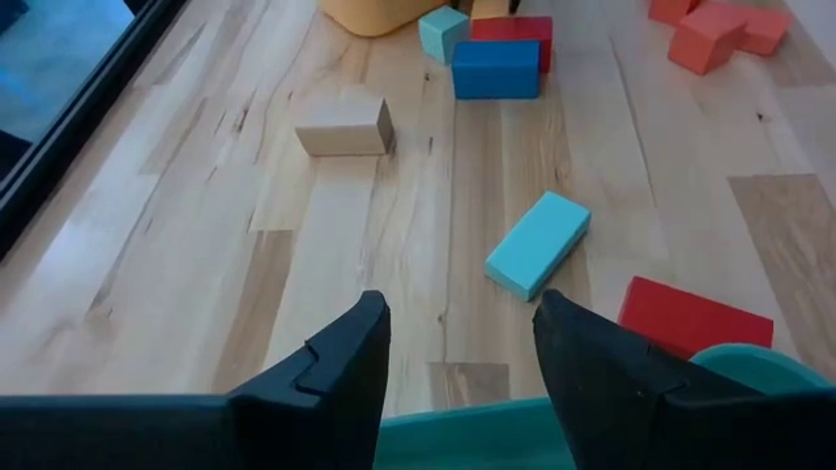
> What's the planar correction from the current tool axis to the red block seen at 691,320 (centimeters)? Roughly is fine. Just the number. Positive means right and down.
[11, 5]
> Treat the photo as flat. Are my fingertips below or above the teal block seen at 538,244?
below
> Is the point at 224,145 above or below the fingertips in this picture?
above
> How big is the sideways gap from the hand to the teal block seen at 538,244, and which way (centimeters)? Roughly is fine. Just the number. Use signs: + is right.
5
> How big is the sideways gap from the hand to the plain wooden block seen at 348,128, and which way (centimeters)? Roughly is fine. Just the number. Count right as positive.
-6
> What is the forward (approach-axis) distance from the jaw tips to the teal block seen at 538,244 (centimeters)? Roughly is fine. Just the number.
12
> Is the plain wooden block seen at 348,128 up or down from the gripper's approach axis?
up
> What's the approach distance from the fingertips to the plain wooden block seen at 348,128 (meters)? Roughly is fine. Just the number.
0.20
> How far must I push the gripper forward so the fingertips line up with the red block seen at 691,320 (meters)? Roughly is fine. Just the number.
0.07
